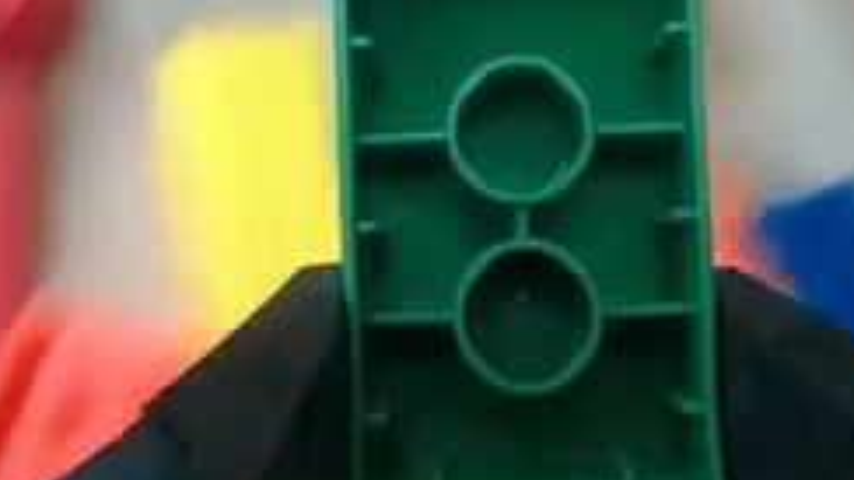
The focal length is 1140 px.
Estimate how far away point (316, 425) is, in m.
0.079
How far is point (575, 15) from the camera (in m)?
0.097
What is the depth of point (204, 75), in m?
0.199
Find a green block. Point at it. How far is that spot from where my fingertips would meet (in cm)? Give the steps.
Where the fingertips would meet: at (517, 327), depth ≈ 11.0 cm
Green block: at (530, 232), depth ≈ 9.5 cm
Forward = object depth - fingertip depth = 9.5 - 11.0 = -1.5 cm
Right of the fingertips ≈ 0.0 cm
Down from the fingertips ≈ -1.0 cm
Distance = √(forward² + right² + down²) = √((-1.5)² + 0.0² + (-1.0)²) = 1.8 cm
